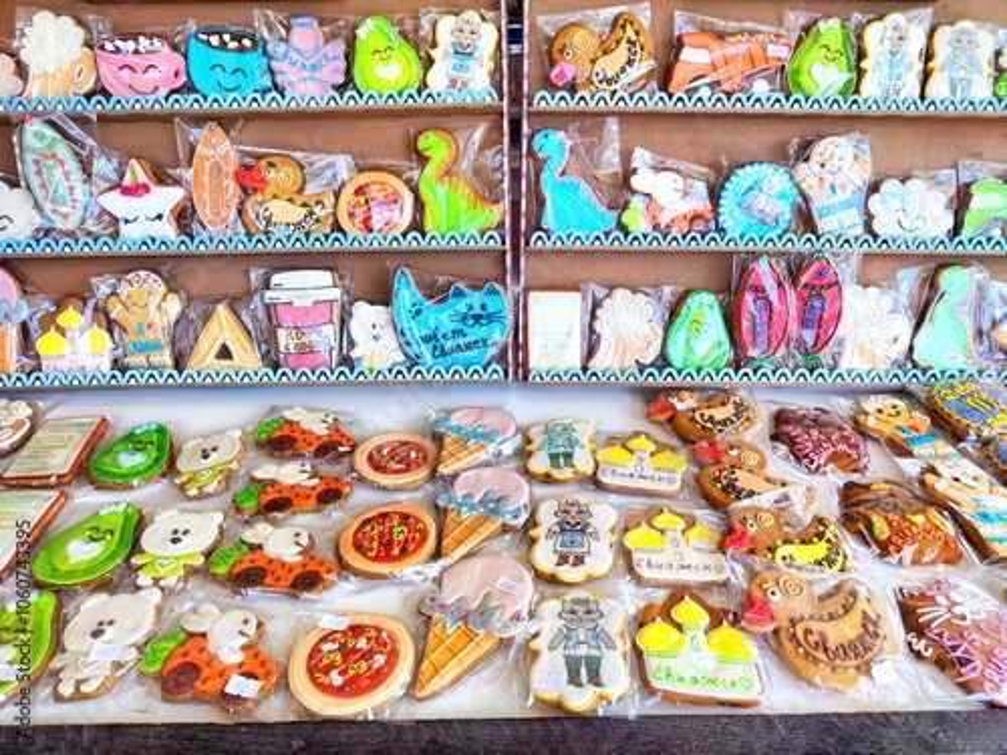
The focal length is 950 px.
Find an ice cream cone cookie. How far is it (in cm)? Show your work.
Pixel: (472, 619)
Opposite edges: (417, 699), (512, 560)
Size in pixels = sqrt((512 - 417)^2 + (699 - 560)^2) = 168 px
True size ≈ 12.8 cm
Distance = focal length * true size / size in pixels = 950 * 12.8 / 168 = 72.4 cm
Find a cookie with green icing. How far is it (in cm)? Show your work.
Pixel: (87, 548)
Opposite edges: (35, 580), (139, 514)
Size in pixels = sqrt((139 - 35)^2 + (580 - 514)^2) = 123 px
True size ≈ 10.3 cm
Distance = focal length * true size / size in pixels = 950 * 10.3 / 123 = 79.6 cm
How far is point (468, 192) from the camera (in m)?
0.903
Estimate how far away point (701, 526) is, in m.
0.808
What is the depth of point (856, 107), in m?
0.867
